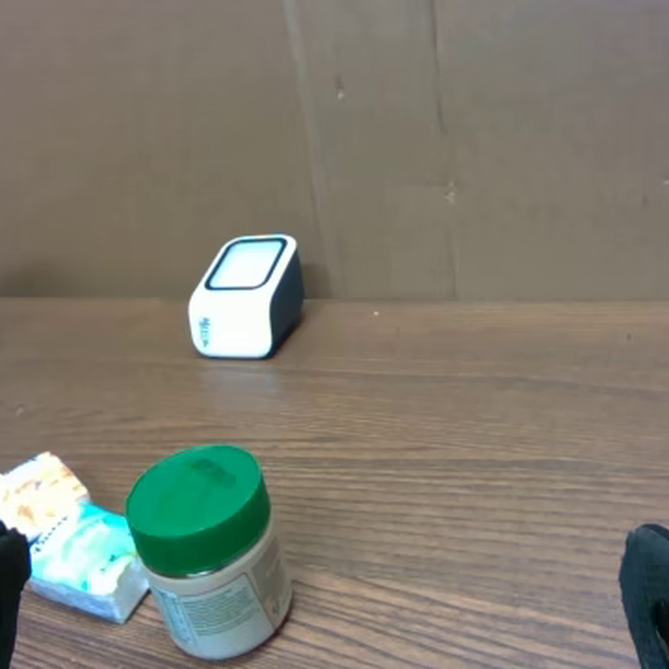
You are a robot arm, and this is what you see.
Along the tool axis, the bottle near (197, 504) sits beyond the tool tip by 14 centimeters.
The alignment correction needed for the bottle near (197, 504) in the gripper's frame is 6 centimeters left and 11 centimeters down.
